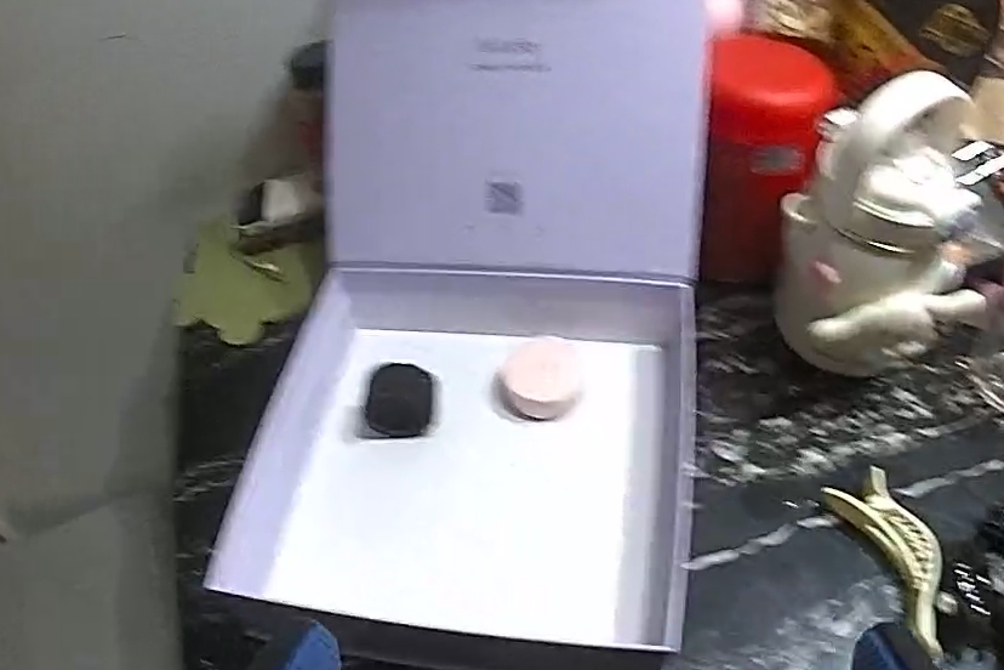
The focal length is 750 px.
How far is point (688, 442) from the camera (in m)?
0.374
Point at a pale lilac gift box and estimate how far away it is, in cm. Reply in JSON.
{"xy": [517, 68], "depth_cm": 39.5}
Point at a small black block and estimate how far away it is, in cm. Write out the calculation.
Pixel: (395, 391)
Edge pixels: (399, 363), (399, 437)
Size in the image = 437 − 363 = 74 px
Physical size ≈ 4.4 cm
Depth = focal length × physical size ÷ size in the image = 750 × 4.4 ÷ 74 = 44.6 cm
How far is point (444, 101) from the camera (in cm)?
40.5
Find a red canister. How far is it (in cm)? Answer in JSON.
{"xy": [774, 90], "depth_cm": 40.3}
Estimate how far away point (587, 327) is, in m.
0.474
